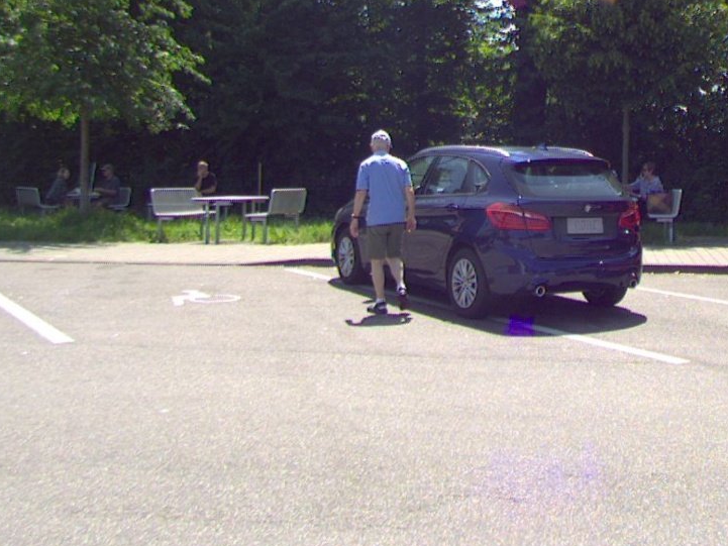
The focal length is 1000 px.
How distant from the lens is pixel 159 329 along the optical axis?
8.81 m

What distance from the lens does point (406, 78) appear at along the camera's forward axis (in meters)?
27.9

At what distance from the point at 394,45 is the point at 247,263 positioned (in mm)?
15905

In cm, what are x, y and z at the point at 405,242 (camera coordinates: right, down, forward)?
(42, -29, 978)

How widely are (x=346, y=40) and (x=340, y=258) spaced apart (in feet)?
52.6

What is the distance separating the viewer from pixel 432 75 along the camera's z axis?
26802mm

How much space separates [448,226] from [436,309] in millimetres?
768

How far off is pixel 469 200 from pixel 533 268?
3.22 ft

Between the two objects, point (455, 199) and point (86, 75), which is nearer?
point (455, 199)

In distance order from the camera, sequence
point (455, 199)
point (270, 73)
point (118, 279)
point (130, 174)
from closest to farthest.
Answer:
1. point (455, 199)
2. point (118, 279)
3. point (270, 73)
4. point (130, 174)

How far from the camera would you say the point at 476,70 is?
87.0 feet

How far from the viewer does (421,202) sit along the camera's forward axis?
10019 millimetres

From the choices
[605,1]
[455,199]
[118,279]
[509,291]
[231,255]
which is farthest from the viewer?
[605,1]

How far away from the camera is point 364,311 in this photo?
9686 mm

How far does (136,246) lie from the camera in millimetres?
15973

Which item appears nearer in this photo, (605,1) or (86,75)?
(605,1)

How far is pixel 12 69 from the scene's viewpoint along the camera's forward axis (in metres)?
17.9

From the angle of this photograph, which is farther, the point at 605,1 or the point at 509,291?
the point at 605,1

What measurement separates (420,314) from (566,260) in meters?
1.48

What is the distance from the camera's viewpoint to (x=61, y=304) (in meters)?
10.3

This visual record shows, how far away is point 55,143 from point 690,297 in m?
25.5

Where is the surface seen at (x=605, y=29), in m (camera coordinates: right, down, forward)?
(4.30, -4.17, 17.25)

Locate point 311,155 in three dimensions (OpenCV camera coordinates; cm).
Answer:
(-144, -321, 2879)
